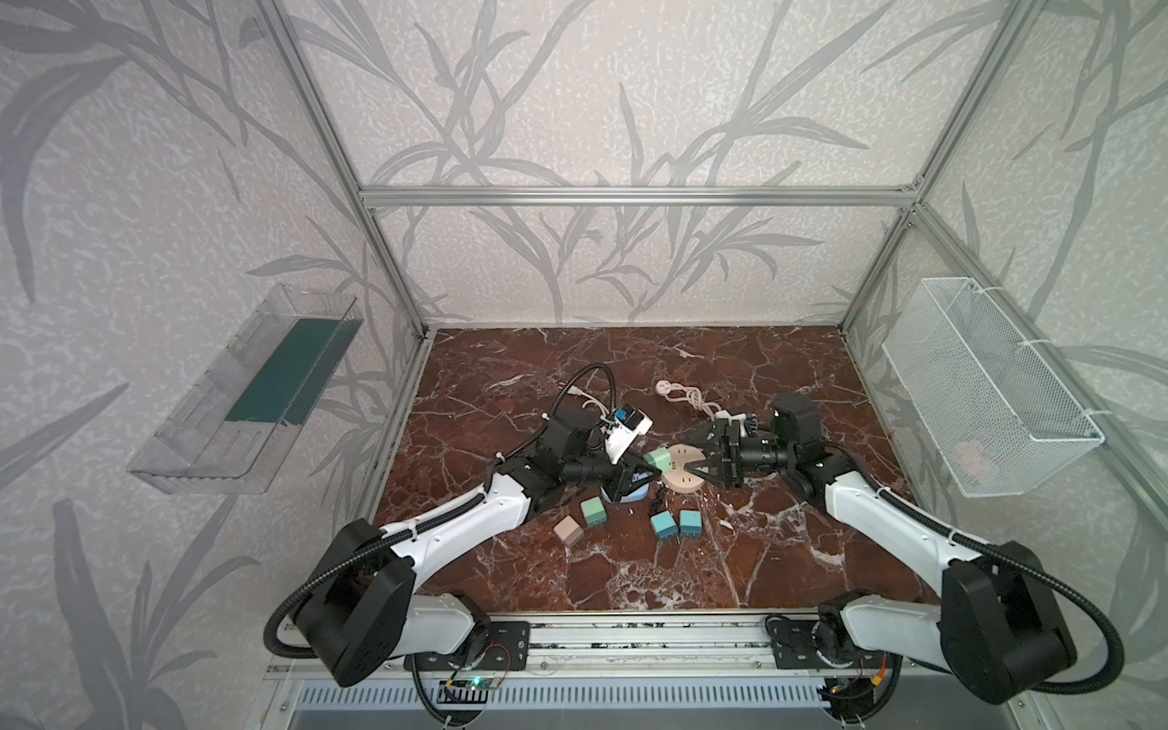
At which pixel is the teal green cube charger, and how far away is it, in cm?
(690, 519), 87.8 cm
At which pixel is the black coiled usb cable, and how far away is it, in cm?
(659, 504), 90.7 cm
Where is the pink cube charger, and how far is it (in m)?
(567, 529), 0.859 m
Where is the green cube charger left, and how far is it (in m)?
(595, 514), 0.878 m
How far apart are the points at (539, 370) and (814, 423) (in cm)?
69.1
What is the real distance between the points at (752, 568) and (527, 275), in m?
0.844
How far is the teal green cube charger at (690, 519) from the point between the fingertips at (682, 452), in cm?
18.0
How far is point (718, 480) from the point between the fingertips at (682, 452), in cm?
7.5
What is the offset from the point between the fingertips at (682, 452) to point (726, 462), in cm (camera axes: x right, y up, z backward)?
6.2, -0.5, 5.4
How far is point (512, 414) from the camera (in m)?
1.060
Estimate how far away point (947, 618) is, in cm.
44.3
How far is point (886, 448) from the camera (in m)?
1.011
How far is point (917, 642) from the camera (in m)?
0.521
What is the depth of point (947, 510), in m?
0.919
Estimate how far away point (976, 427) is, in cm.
80.4
